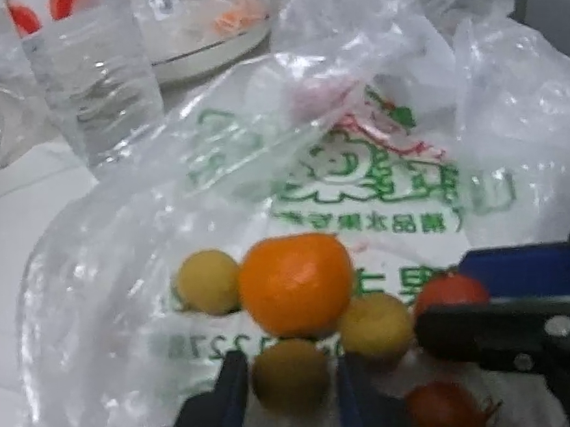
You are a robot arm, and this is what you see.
what move in the camera's directions, left/right, up/down and forward/back, gets the big orange at x=294, y=281 to where the small yellow-green fruit at x=207, y=278 is?
Options: right 1.3 inches, up 0.0 inches, forward 1.0 inches | left 1.3 inches, up 0.0 inches, forward 1.0 inches
Answer: left 1.3 inches, up 0.0 inches, forward 1.0 inches
The gripper's maximum opening is 3 inches. Is the big orange at x=294, y=281 narrow enough to go between the fingers?
Options: Yes | No
Answer: Yes
